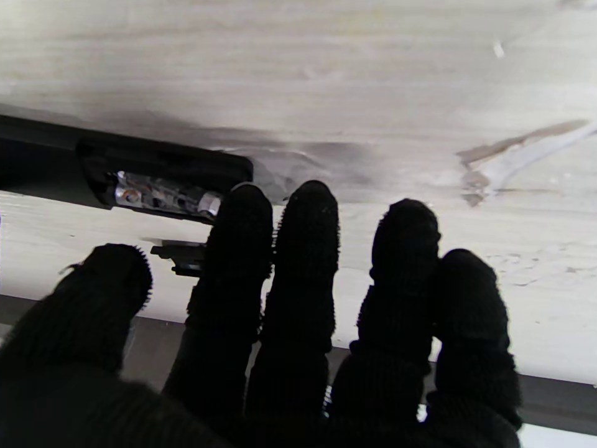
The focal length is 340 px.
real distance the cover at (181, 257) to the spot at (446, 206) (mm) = 144
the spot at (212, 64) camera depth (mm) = 80
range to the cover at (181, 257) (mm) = 197
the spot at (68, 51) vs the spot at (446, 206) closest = spot at (68, 51)
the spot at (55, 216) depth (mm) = 175
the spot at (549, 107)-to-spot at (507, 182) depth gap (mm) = 26
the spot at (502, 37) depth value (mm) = 69
